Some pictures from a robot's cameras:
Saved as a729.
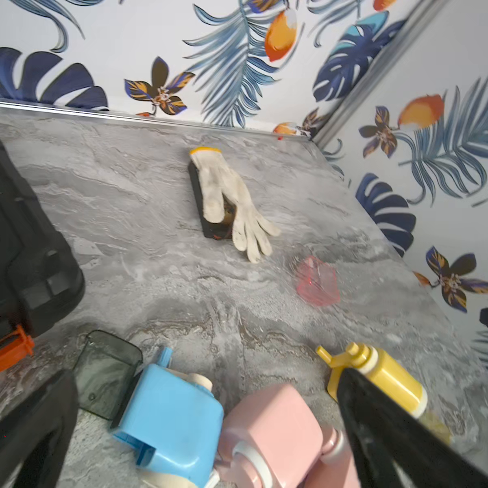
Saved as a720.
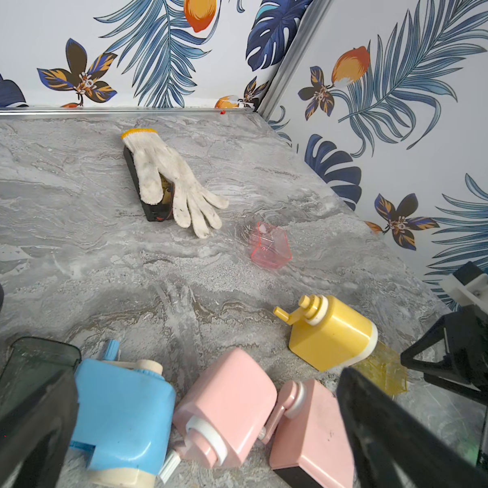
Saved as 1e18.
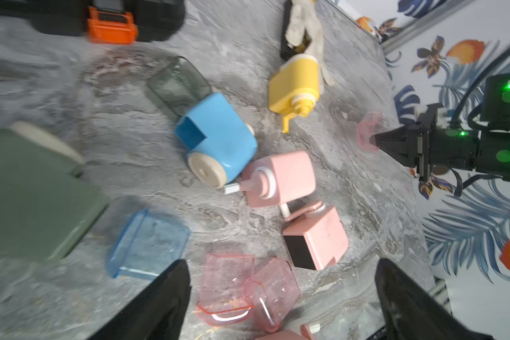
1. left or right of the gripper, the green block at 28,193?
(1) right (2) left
(2)
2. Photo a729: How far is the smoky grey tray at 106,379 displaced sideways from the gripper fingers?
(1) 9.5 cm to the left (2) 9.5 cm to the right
(1)
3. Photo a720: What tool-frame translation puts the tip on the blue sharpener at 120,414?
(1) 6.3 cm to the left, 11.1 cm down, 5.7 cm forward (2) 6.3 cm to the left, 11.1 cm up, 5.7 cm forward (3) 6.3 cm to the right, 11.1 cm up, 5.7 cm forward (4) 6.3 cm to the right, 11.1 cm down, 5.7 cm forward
(1)
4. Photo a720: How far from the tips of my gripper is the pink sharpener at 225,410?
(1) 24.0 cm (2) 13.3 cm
(2)
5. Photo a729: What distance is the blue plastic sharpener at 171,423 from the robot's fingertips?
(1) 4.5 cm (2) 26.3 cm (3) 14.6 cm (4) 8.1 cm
(3)
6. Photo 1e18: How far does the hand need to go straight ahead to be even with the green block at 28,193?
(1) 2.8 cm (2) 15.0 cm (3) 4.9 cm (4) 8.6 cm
(3)
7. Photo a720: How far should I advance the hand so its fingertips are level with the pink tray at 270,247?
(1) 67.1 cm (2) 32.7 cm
(2)
